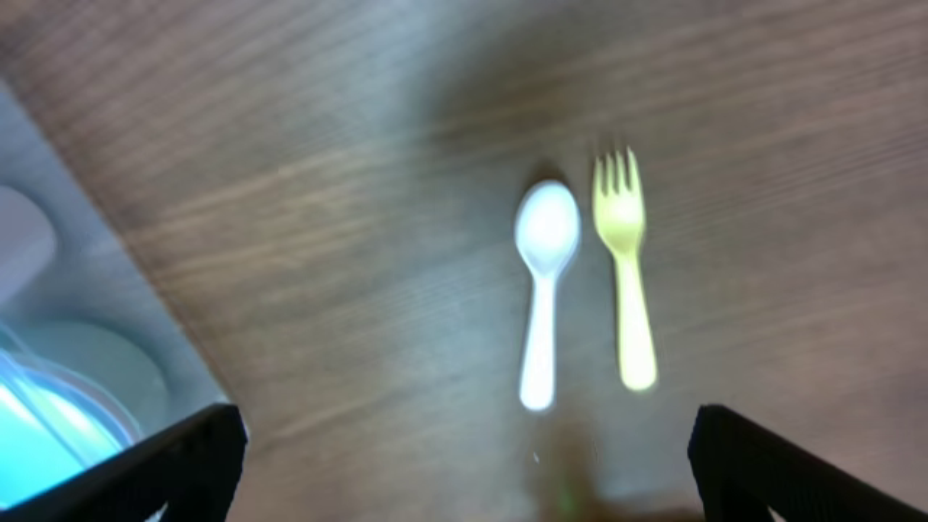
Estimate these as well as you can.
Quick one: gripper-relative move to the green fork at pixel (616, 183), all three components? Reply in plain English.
3.1 in to the right, 0.3 in up and 6.5 in forward, relative to the hand.
